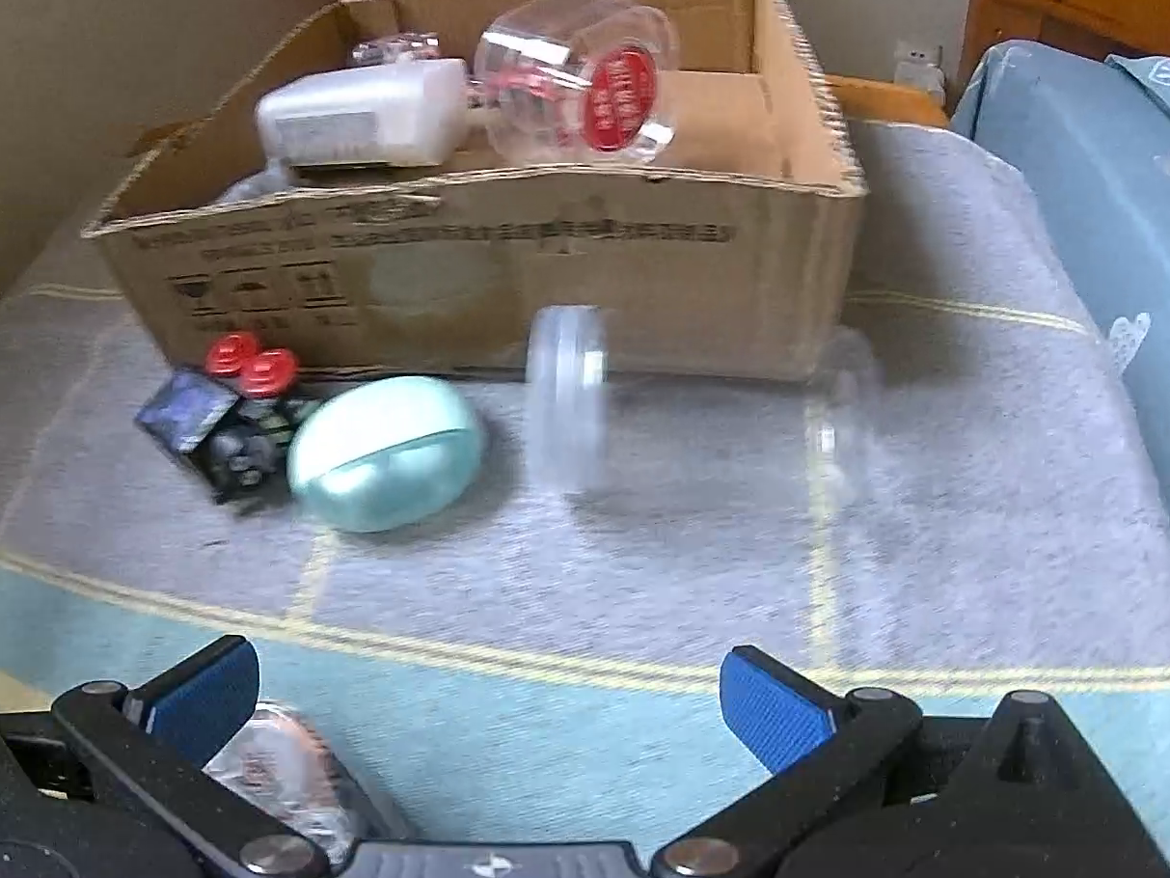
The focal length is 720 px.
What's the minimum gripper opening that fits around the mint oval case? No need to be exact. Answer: 6 cm.
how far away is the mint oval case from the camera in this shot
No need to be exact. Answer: 21 cm.
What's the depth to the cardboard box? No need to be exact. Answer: 20 cm.
